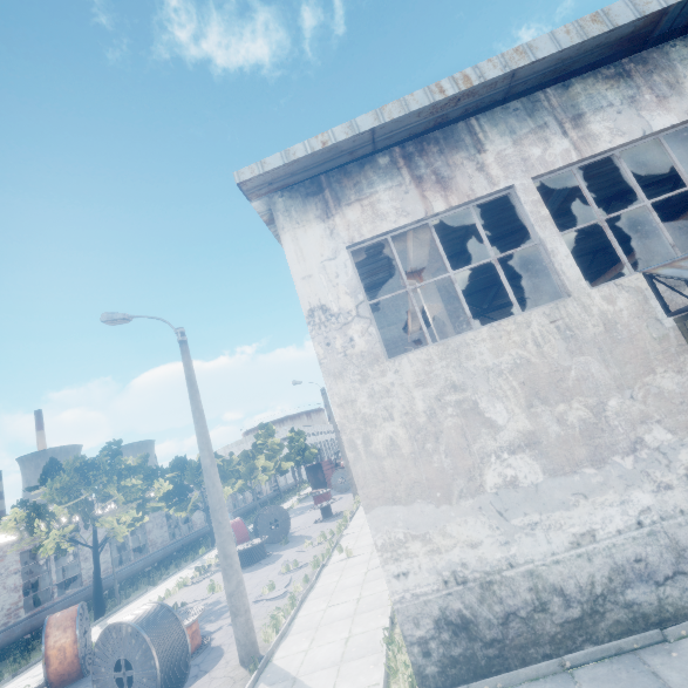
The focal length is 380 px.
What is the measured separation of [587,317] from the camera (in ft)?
22.5

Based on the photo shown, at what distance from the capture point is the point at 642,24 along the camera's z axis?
7.31m

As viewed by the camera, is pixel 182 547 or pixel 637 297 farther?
pixel 182 547

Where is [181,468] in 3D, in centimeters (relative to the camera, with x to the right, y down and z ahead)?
(-1283, 979, 3035)

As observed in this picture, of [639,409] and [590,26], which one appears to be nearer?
[639,409]

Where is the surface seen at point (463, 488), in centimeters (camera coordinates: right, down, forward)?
(214, 255, 666)

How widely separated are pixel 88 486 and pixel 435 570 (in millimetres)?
19363

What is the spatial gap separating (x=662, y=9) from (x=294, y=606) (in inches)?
672

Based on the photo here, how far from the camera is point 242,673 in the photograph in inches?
355

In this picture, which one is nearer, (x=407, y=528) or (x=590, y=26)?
(x=407, y=528)

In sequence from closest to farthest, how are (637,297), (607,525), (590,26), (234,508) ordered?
1. (607,525)
2. (637,297)
3. (590,26)
4. (234,508)

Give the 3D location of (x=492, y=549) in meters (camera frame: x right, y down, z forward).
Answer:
(2.55, 3.49, 6.39)

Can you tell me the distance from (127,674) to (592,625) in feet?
30.9

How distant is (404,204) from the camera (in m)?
7.95

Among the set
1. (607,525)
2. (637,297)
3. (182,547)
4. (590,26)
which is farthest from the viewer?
(182,547)

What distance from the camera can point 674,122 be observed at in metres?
7.32

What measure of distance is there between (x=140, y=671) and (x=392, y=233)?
35.6 feet

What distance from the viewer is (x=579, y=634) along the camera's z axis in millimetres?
5951

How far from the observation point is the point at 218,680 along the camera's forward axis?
9076 millimetres

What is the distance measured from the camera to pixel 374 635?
8.56 meters

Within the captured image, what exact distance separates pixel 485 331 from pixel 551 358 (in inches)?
49.6

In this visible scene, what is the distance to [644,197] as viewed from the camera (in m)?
7.28

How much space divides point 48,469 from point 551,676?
22824mm
